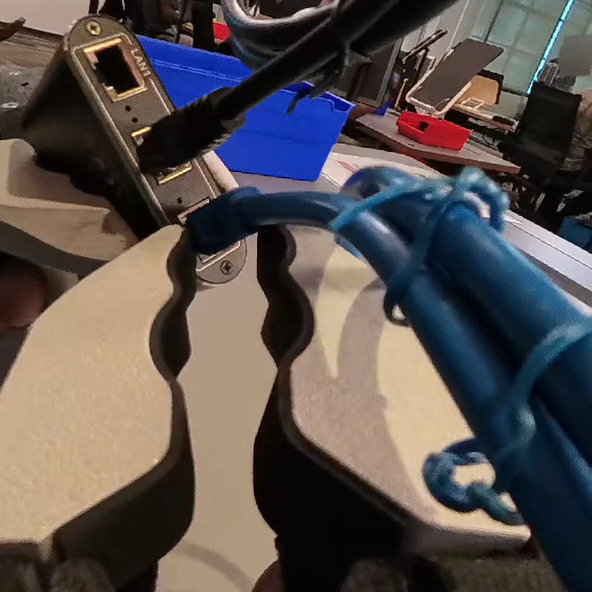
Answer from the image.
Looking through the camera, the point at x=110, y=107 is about 14.3 centimeters away.
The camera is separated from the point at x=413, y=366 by 9.0 centimeters.
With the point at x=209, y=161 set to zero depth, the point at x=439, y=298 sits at -9.9 centimeters.
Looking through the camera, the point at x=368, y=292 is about 10.5 centimeters away.
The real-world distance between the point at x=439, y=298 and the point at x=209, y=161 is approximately 11.6 centimeters.
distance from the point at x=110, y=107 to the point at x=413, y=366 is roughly 10.4 centimeters
